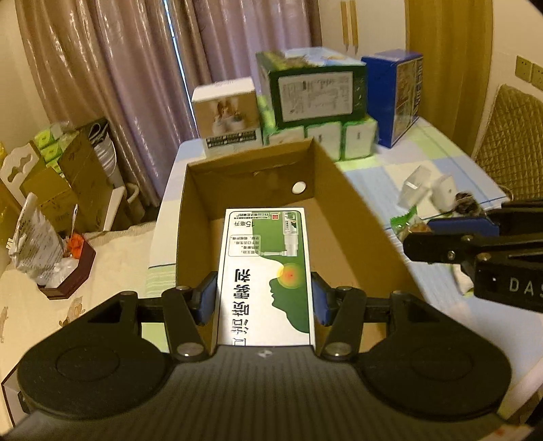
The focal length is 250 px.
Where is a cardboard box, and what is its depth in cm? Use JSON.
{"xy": [394, 72], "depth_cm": 44.3}
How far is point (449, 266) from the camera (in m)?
0.327
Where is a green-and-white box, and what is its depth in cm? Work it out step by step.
Location: (264, 297)
Edge pixels: (218, 277), (310, 276)
Apparent size = √((310 - 218)² + (277 - 276)²) = 92 px
Physical size ≈ 5.2 cm
Depth = focal length × physical size / apparent size = 250 × 5.2 / 92 = 14.1 cm
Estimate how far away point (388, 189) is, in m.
0.478
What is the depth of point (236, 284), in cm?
13.7
